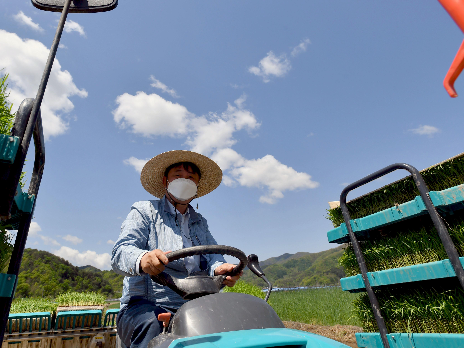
Input: Does the black metal pole at (x=50, y=61) lie beyond 2.1 meters of the camera? Write 1 for yes and 0 for no.
Output: 0
Input: Checking: how far is the black metal pole at (x=50, y=61) from the teal seedling tray at (x=78, y=319)? No need to be exact.
Output: 1.8 meters or so.
Input: How far from the camera would you say the teal seedling tray at (x=78, y=319) is? No need to be exact.
Output: Depth: 2.1 meters.
Input: Does the machine control lever at (x=258, y=272) sit beyond the 0.71 meters mark from the camera? Write 1 for yes and 0 for no.
Output: 1
Input: For point (x=382, y=262) and point (x=432, y=198), how much farther from the camera is the first? No need to be exact.
Output: 0.3 meters more distance.
